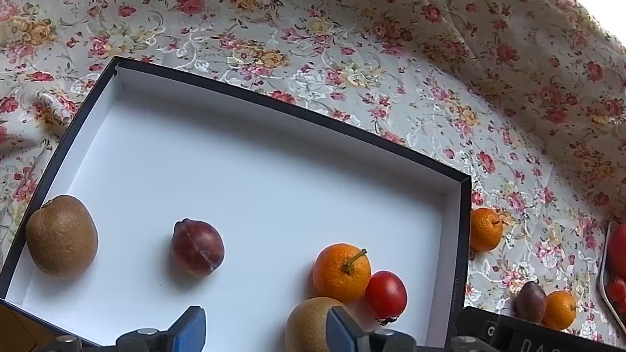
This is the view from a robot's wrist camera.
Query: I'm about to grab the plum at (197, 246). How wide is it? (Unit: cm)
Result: 3.7cm
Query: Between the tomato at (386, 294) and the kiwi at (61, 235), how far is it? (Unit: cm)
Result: 22.9cm
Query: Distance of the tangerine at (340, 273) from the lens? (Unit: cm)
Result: 25.4cm
